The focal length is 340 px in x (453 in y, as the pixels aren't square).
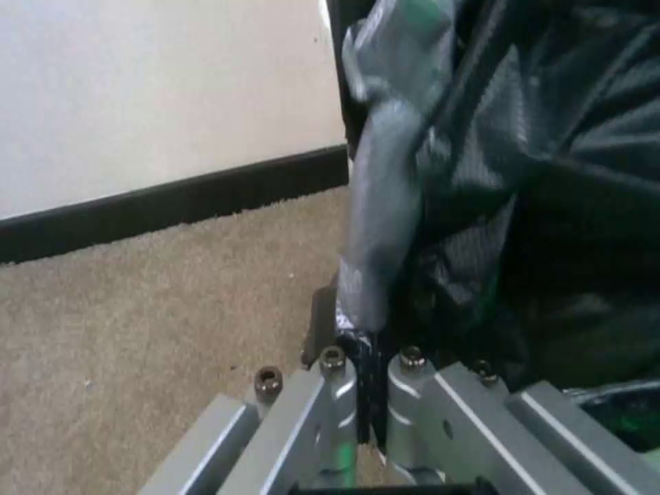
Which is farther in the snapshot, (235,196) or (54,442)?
(235,196)

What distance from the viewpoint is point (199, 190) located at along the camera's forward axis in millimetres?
473

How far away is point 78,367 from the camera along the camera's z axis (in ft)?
1.20

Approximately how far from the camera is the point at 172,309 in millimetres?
406

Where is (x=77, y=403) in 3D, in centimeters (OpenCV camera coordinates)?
(-26.0, 11.9, 34.3)

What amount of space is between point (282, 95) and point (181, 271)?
21.7 cm

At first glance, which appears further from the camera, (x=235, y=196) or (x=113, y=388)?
(x=235, y=196)

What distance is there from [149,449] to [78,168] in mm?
287

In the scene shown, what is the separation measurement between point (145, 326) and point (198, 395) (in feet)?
0.34

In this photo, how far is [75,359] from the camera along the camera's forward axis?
371 mm

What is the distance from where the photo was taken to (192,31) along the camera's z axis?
37.4cm

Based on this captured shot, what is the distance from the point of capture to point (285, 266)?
43.9cm

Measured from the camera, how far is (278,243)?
46.2cm

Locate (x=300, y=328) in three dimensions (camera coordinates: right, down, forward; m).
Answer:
(-0.033, 0.068, 0.387)

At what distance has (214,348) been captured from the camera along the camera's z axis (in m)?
0.38

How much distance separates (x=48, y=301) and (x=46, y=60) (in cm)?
21.5

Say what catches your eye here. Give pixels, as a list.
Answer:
- bag (522, 207)
